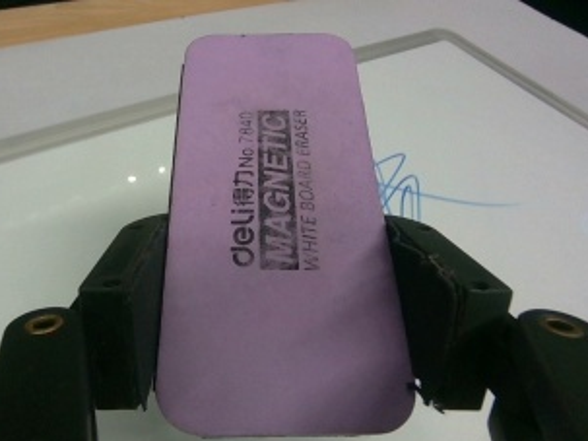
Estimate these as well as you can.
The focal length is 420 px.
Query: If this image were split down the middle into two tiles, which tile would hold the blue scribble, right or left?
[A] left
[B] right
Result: [B]
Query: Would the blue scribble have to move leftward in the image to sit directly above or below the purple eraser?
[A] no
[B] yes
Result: [B]
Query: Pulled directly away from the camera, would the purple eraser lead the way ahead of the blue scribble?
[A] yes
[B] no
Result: [B]
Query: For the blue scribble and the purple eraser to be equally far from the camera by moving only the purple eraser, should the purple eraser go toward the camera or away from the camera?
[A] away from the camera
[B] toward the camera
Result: [A]
